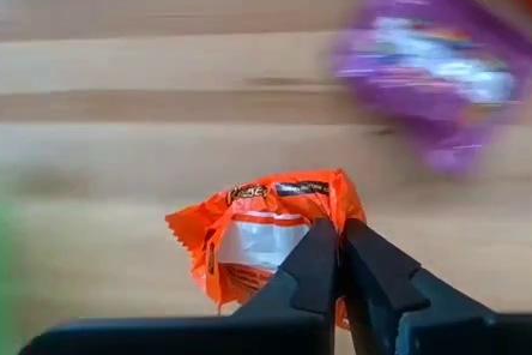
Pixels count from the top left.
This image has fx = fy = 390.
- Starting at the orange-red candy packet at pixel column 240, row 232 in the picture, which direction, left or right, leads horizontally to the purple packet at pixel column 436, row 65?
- Right.
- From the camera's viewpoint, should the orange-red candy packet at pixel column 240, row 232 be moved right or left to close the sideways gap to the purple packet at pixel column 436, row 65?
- Right.
